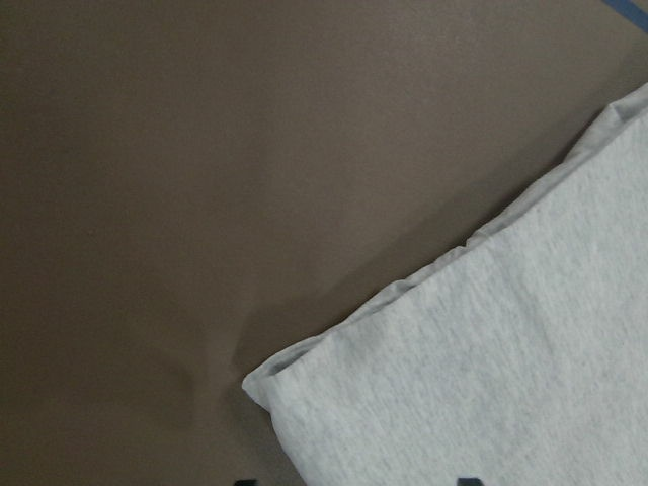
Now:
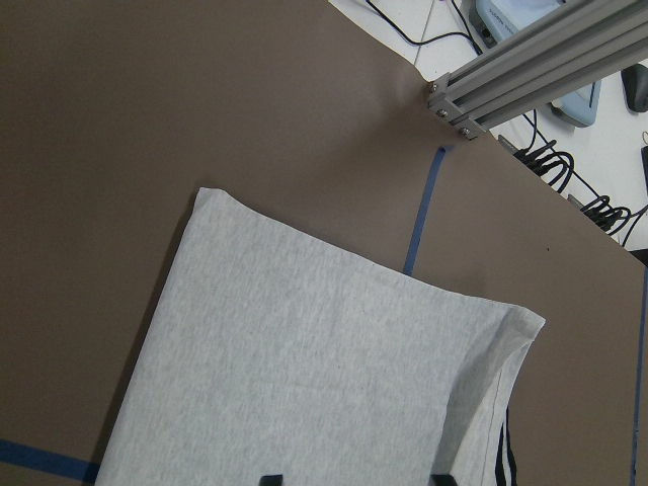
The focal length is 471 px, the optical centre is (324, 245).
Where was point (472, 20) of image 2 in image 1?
out of view
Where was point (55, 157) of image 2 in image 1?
out of view
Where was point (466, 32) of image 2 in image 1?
out of view
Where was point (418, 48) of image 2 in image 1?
out of view
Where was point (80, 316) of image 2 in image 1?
out of view
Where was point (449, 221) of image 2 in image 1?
out of view
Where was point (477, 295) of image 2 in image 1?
out of view
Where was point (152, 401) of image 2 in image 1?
out of view
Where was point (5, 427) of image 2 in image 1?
out of view
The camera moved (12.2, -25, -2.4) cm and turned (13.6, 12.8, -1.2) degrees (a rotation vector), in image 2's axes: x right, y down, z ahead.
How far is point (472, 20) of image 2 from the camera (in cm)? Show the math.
Same point in image 1: out of view, so can't triangulate
Estimated depth ≈ 70.5 cm
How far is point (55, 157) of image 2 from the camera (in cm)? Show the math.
Same point in image 1: out of view, so can't triangulate
Estimated depth ≈ 28.1 cm
